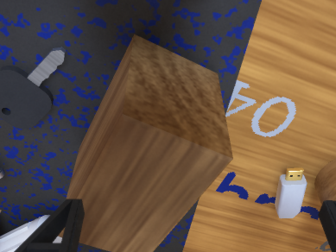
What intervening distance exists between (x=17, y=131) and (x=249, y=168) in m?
0.12

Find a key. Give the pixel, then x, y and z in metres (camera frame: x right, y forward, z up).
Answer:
[21,91], at (-0.062, 0.165, 0.014)

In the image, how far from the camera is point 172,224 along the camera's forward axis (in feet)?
0.46

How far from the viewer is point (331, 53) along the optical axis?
0.523ft

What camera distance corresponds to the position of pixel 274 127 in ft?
0.60

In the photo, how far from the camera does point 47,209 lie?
0.22m

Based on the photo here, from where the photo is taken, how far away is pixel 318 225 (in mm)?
227

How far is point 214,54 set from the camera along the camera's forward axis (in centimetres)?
15.9

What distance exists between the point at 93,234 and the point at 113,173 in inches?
1.36

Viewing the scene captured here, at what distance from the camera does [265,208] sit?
0.714ft

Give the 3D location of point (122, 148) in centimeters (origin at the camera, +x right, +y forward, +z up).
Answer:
(-1.4, 11.8, -0.7)

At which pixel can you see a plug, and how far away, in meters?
[290, 192], 0.198 meters

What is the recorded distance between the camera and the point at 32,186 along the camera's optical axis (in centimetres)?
20.6

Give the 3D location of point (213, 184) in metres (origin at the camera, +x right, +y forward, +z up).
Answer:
(0.024, 0.206, -0.031)
